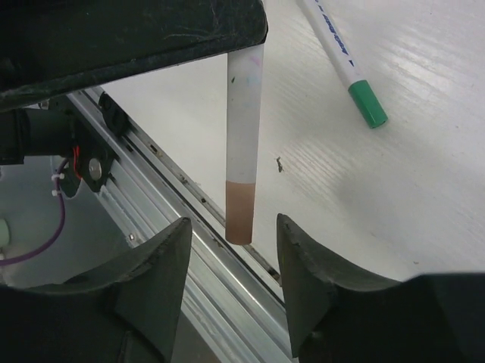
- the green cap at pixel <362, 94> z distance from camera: 18.4 cm.
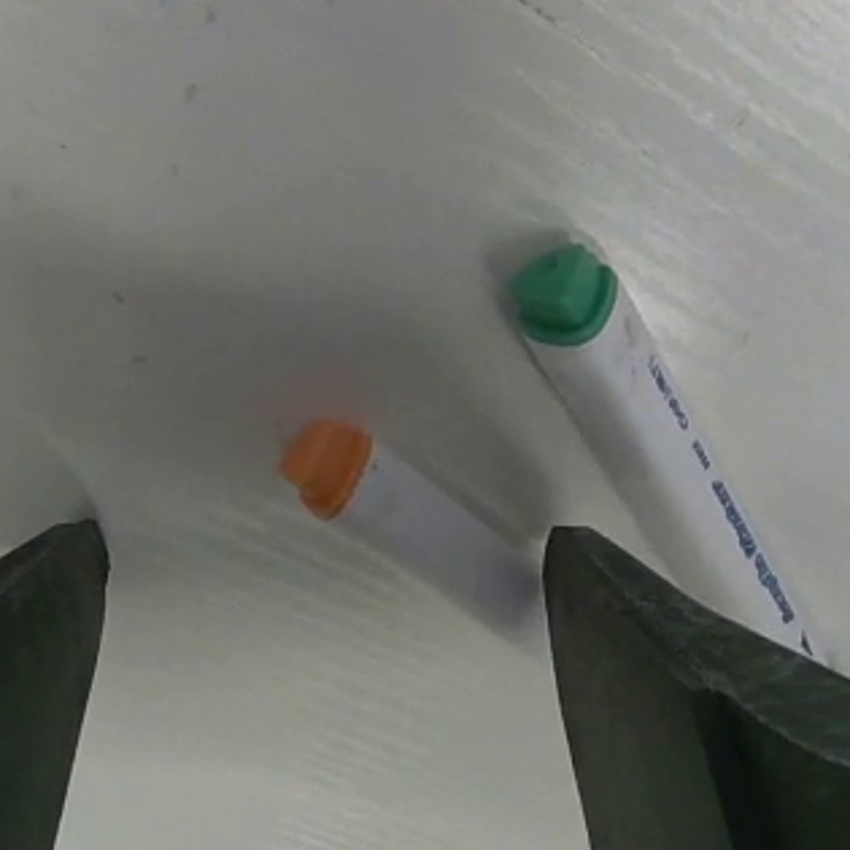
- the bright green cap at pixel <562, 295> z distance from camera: 12.1 cm.
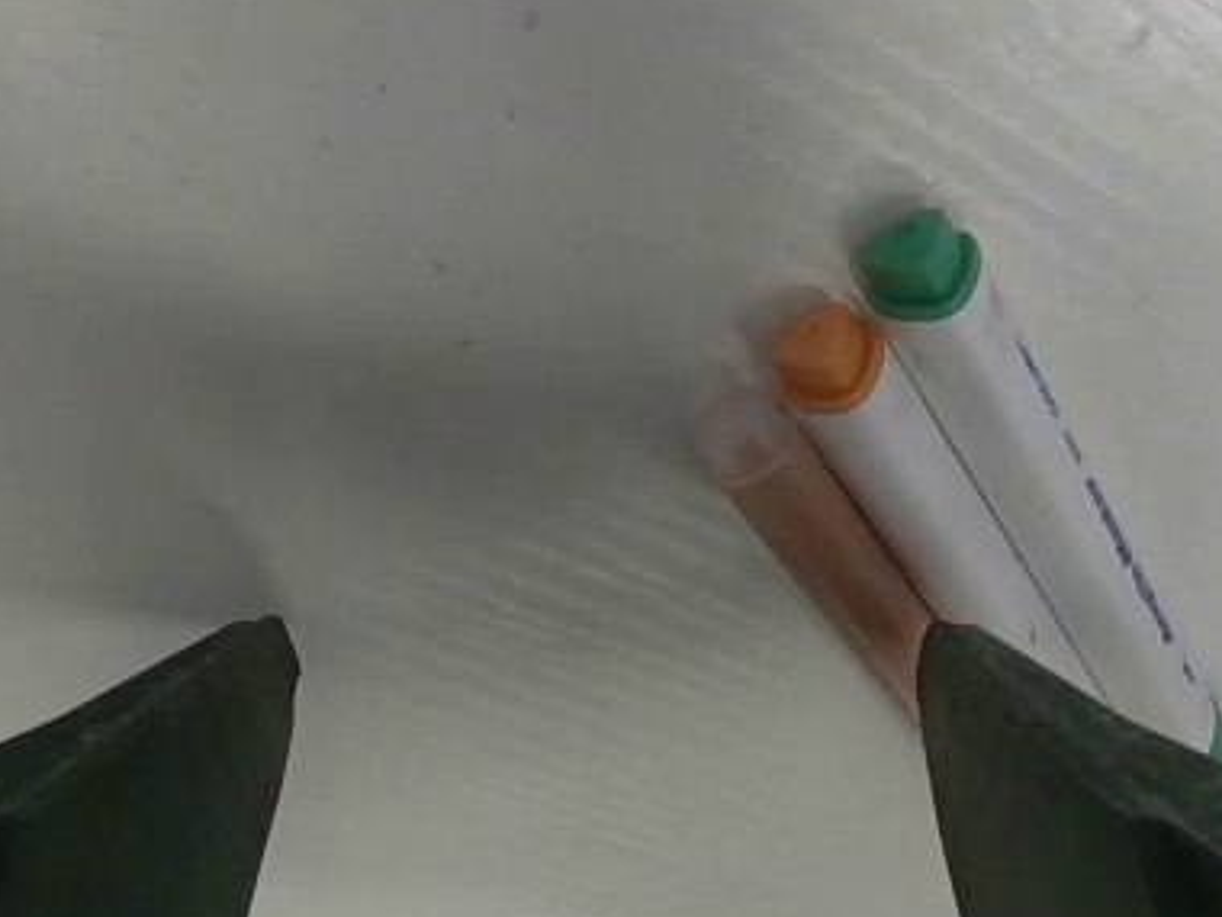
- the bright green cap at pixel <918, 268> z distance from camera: 13.2 cm.
